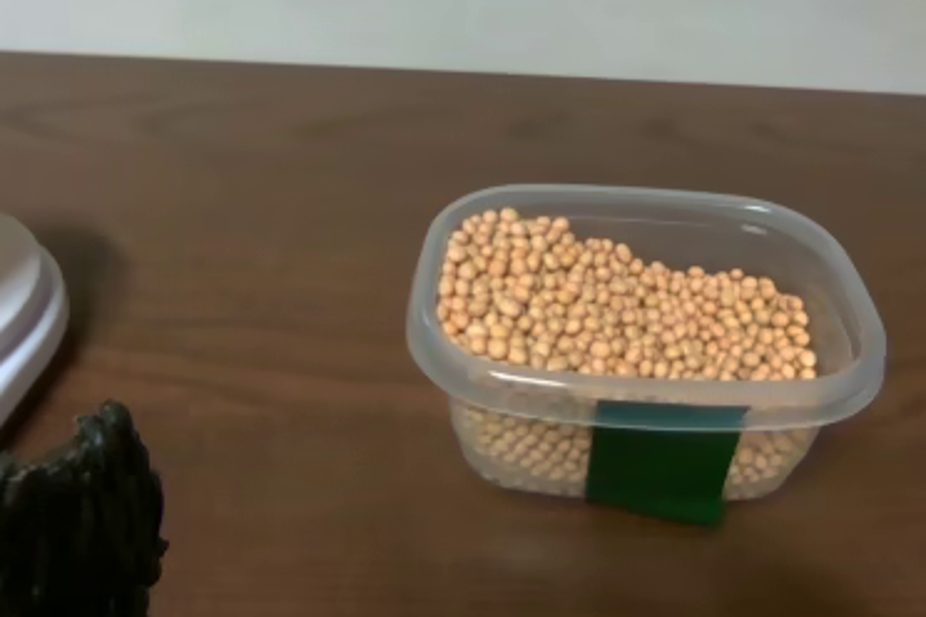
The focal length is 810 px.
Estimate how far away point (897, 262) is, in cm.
44.6
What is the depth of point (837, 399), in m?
0.245
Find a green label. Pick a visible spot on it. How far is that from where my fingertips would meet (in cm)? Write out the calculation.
Where the fingertips would meet: pixel (538, 498), depth ≈ 9.5 cm
Green label: pixel (655, 471), depth ≈ 27.1 cm
Forward = object depth - fingertip depth = 27.1 - 9.5 = 17.6 cm
Right of the fingertips ≈ 3.9 cm
Down from the fingertips ≈ 5.6 cm
Total distance = √(forward² + right² + down²) = √(17.6² + 3.9² + 5.6²) = 18.9 cm
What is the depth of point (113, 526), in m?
0.085
